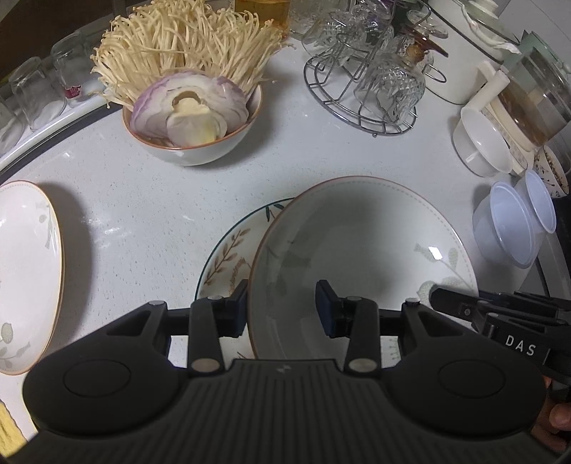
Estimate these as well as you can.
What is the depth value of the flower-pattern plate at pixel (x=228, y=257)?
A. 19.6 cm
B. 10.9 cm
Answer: A.
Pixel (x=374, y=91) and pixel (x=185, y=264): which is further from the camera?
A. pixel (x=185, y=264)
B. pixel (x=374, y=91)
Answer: B.
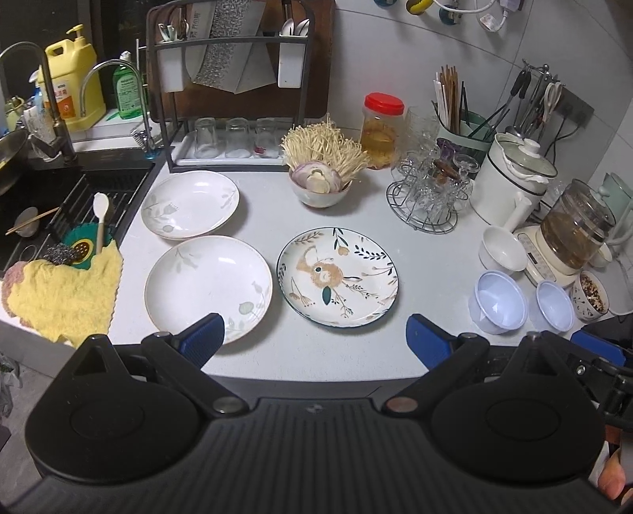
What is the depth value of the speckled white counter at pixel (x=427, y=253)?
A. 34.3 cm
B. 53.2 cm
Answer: B.
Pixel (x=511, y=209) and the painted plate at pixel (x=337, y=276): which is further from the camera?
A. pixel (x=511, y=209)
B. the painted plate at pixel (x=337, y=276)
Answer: A.
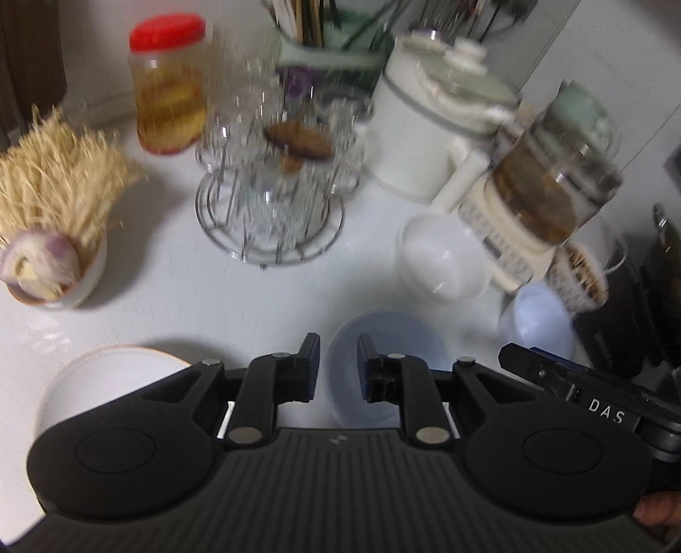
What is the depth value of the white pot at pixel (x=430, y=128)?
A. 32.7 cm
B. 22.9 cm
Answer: A.
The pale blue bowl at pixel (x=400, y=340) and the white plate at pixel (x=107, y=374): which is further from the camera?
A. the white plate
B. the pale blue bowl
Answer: B.
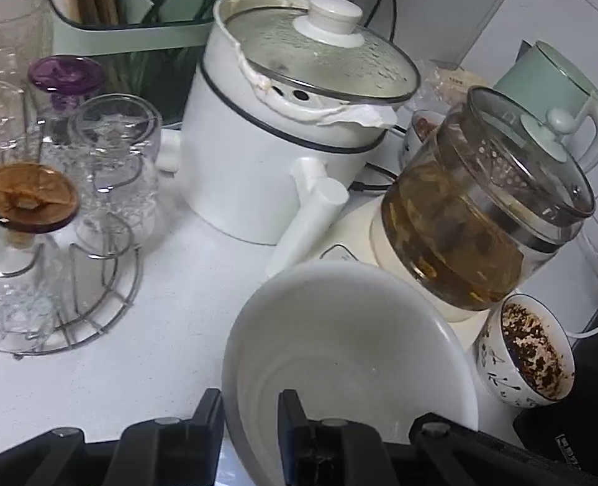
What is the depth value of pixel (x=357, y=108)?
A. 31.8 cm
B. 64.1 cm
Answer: A.
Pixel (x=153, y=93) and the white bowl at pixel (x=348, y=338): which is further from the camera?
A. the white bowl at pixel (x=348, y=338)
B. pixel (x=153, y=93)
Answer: B.
